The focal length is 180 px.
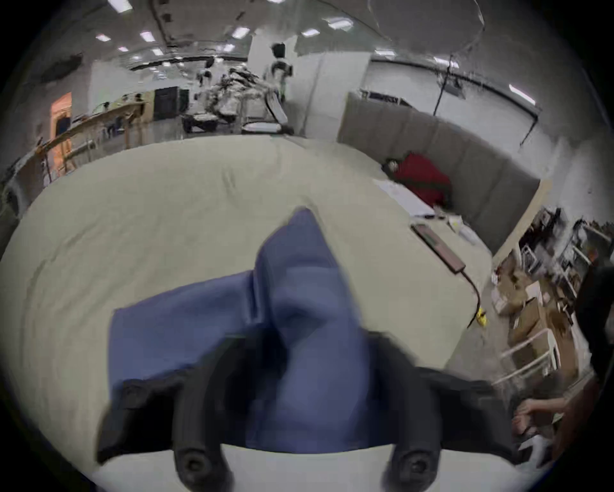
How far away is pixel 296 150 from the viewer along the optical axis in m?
0.68

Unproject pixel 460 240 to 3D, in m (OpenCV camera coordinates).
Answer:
(0.490, -0.021, 0.446)

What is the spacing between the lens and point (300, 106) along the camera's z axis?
2714 millimetres

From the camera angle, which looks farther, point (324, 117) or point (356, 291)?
point (324, 117)

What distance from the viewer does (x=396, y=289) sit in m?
0.24

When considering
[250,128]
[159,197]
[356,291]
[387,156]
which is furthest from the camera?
[250,128]

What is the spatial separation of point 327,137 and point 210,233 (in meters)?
2.92

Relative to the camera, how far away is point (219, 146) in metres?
0.58

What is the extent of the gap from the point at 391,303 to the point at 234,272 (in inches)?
8.19

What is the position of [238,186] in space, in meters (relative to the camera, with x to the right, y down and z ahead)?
(-0.149, -0.129, 0.361)

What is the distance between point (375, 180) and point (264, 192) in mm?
415

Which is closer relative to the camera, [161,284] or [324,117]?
[161,284]

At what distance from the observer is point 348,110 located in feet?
2.98

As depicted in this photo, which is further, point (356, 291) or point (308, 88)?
point (308, 88)

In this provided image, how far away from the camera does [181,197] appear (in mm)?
294

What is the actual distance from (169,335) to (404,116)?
1.04 meters

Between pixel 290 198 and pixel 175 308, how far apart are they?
28.9 cm

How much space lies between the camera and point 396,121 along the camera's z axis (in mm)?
678

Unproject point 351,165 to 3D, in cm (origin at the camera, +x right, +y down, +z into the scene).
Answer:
(17.5, -31.8, 65.5)

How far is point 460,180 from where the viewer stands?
51.3 cm

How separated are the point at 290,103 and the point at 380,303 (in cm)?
395.5

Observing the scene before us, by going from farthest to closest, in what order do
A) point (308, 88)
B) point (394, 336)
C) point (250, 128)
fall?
point (308, 88)
point (250, 128)
point (394, 336)

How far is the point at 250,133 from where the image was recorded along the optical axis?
1938mm
